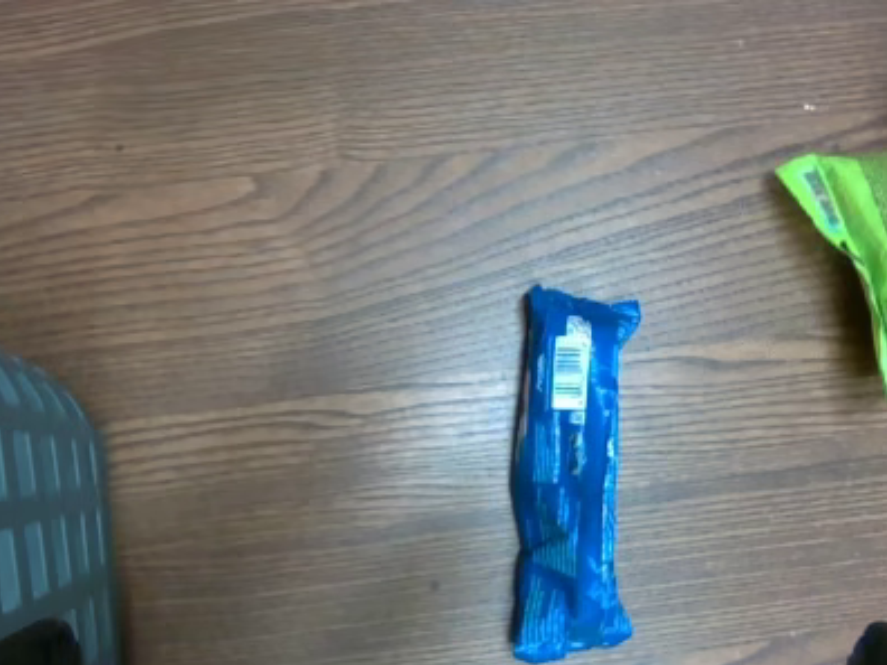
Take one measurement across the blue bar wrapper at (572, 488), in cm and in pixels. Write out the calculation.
Actual size ≈ 18.1 cm
Endpoints: (568, 651), (578, 297)
Apparent size = √((578 − 568)² + (651 − 297)²) = 354 px
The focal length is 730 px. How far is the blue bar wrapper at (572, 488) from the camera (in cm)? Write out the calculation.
Depth = focal length × actual size ÷ apparent size = 730 × 18.1 ÷ 354 = 37.3 cm
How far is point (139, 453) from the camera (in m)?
0.381
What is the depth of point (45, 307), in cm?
38.3
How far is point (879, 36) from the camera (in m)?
0.418
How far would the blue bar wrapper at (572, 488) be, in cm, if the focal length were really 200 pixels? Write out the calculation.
Depth = focal length × actual size ÷ apparent size = 200 × 18.1 ÷ 354 = 10.2 cm
